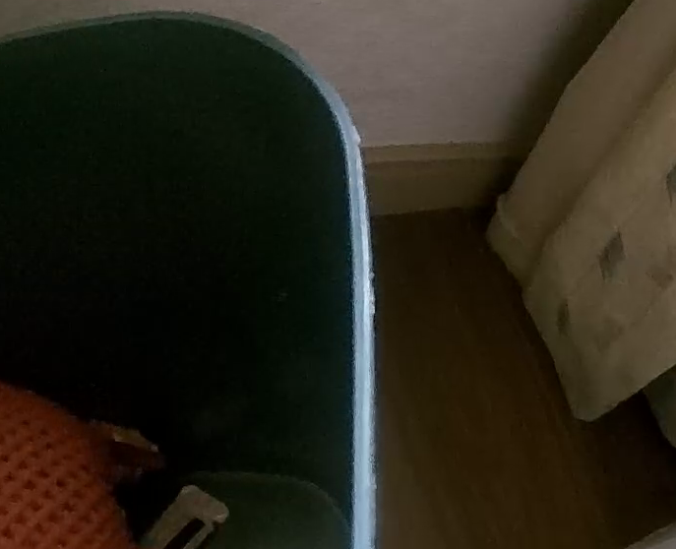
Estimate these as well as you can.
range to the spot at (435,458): 0.47 m
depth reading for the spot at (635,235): 0.41 m
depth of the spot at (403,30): 0.39 m
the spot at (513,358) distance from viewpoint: 0.53 m
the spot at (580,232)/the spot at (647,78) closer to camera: the spot at (647,78)
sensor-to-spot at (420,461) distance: 0.47 m
